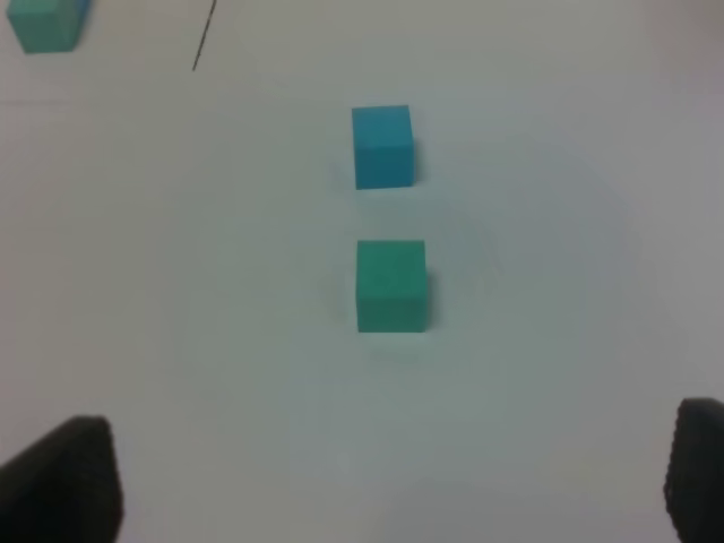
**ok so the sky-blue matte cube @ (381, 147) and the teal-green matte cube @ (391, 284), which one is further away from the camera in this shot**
The sky-blue matte cube.

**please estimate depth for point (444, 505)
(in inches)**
13.7 in.

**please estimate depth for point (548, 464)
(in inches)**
14.3 in.

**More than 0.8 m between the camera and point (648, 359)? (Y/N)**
N.

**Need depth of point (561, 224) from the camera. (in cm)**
46.6 cm.

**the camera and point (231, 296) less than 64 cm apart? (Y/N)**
Y.

